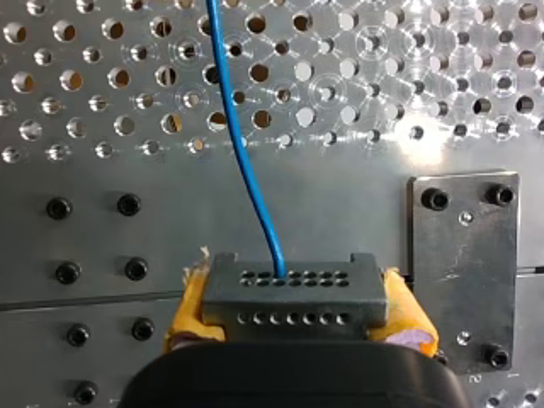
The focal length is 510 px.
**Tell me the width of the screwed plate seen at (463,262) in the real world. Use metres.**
About 0.052 metres

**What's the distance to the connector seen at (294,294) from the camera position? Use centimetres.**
About 11.3 centimetres

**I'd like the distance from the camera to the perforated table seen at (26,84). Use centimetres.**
About 21.9 centimetres

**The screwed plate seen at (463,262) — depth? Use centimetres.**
About 24.5 centimetres

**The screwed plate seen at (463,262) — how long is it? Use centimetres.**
About 10.0 centimetres

